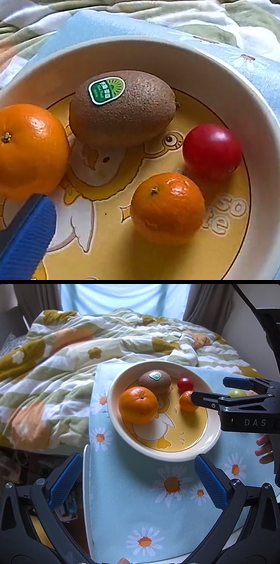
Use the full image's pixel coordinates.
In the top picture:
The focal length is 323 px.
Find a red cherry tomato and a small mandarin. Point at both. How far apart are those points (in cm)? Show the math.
Red cherry tomato: pixel (211, 151), depth ≈ 16.8 cm
Small mandarin: pixel (167, 206), depth ≈ 14.5 cm
Gap across the image ≈ 3.3 cm
Depth gap = 16.8 - 14.5 = 2.3 cm
Straight-line distance = √(gap across the image² + depth gap²) = √(3.3² + 2.3²) = 4.0 cm
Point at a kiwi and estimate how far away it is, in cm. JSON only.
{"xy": [122, 108], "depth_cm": 17.6}
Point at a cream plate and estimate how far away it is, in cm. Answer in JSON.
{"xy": [274, 172], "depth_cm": 15.8}
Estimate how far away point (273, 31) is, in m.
0.48
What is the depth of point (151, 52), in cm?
21.1
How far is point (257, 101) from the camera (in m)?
0.18
